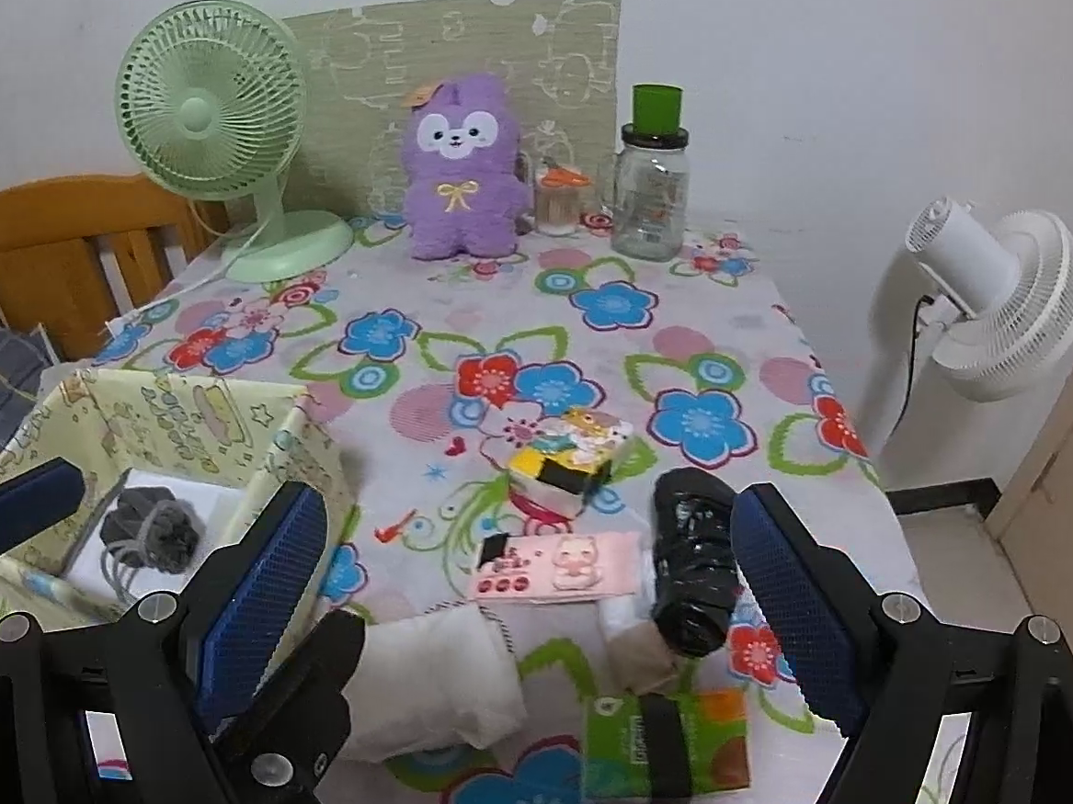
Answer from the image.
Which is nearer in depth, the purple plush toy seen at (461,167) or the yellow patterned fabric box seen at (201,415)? the yellow patterned fabric box
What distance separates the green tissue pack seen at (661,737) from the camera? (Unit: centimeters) 19.4 cm from the camera.
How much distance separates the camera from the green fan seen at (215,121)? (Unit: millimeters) The depth is 456 mm.
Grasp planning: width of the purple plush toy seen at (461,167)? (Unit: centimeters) About 12.6 cm.
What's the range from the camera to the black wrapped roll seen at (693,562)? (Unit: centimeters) Its depth is about 26.8 cm.
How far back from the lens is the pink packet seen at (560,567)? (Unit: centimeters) 28.0 cm from the camera.
